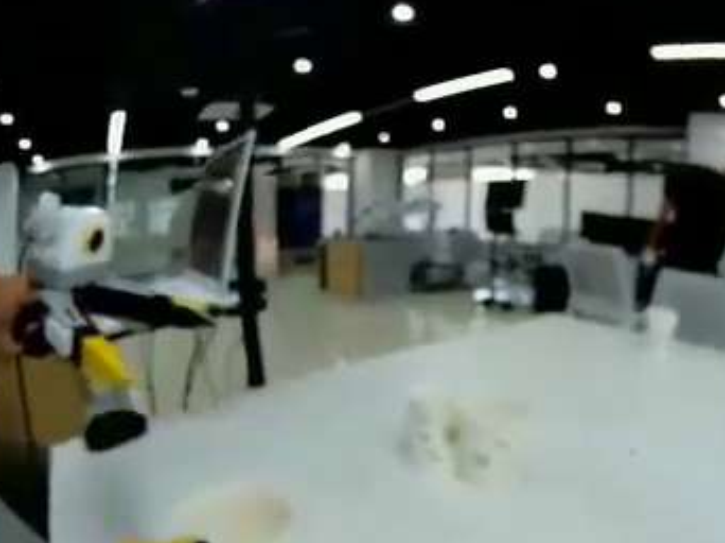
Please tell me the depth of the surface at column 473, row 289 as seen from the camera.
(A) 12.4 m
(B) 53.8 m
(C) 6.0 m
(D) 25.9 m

C

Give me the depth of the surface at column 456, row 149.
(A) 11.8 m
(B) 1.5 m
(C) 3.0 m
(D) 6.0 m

D

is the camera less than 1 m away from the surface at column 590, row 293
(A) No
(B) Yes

A

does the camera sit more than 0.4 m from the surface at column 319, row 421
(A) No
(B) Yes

B

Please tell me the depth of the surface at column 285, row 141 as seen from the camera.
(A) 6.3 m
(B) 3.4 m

A

